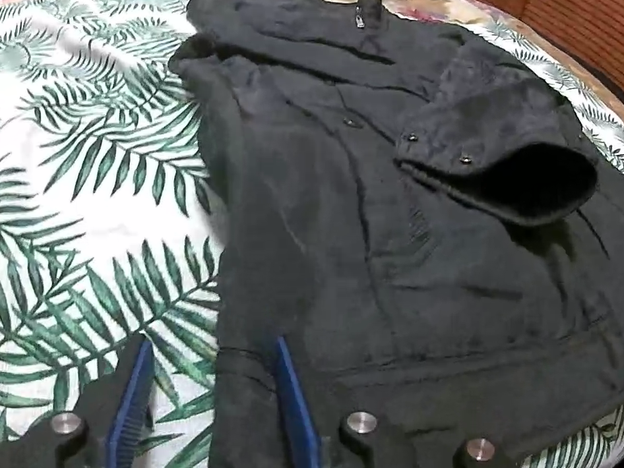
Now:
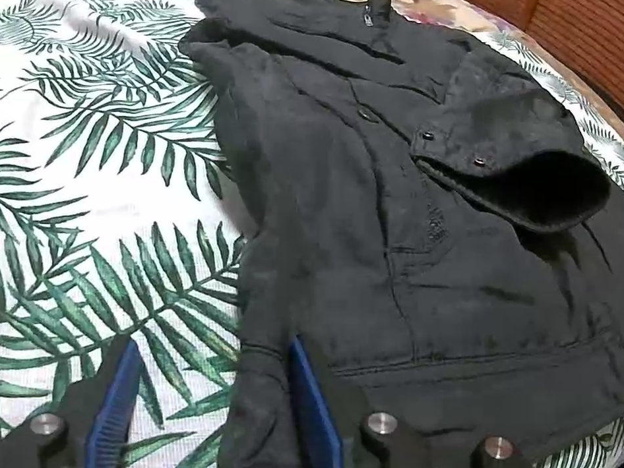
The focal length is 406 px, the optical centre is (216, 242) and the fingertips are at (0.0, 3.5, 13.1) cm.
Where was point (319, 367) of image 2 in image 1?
[302, 368]
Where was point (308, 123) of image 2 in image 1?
[291, 134]
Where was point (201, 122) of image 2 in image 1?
[190, 140]
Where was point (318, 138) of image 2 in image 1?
[301, 148]
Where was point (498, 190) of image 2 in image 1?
[484, 186]
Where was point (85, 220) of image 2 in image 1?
[81, 241]
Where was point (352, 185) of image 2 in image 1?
[334, 193]
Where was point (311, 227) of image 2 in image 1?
[294, 236]
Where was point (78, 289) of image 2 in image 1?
[75, 306]
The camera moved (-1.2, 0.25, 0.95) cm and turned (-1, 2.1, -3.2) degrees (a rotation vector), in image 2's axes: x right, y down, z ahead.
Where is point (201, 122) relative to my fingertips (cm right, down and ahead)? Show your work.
Match in image 1: (190, 140)
Lens distortion: small
Corrected for the turn = (190, 140) rotated by (1, -2.1, 3.2) degrees = (181, 130)
Parallax in x = 181 - 201 = -20 px
Pixels from centre = 181 - 216 = -35 px
Depth = (focal length * move right - pixels from centre * move ahead) / parallax = (406 * (-1.2) - (-35) * 0.95) / (-20) = (-487.2 - (-33.25)) / (-20) = -453.95 / (-20) = 22.7 cm
Right of the camera ~ -0.9 cm
Down from the camera ~ -7.0 cm
Offset = (right, down, depth) - fingertips = (-0.9, -7.0, 22.7) - (0.0, 3.5, 13.1) = (-0.9, -10.5, 9.6) cm
Would closing now pinch that exact spot? no
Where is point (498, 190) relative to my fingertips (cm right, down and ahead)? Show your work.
Match in image 1: (484, 186)
Lens distortion: too large to triangulate
Depth ~ 18.8 cm
Right of the camera ~ 16.0 cm
Down from the camera ~ -3.0 cm
Offset = (right, down, depth) - fingertips = (16.0, -3.0, 18.8) - (0.0, 3.5, 13.1) = (16.0, -6.5, 5.7) cm
Would closing now pinch that exact spot? no
